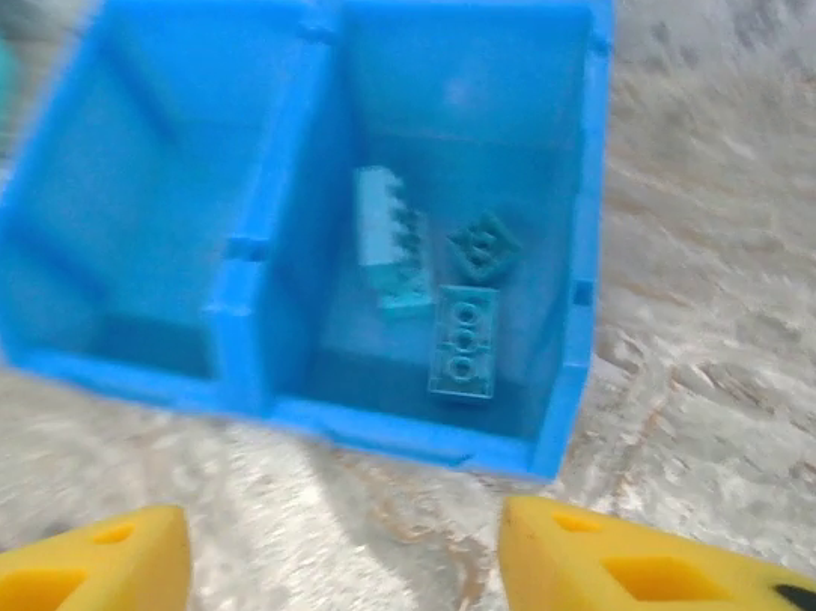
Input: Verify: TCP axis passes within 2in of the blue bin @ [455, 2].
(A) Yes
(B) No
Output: (B)
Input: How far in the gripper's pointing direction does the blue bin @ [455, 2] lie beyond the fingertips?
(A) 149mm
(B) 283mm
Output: (B)
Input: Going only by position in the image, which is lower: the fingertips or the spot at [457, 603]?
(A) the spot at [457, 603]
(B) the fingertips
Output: (A)
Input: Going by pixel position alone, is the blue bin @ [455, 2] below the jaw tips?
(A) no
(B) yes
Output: (A)
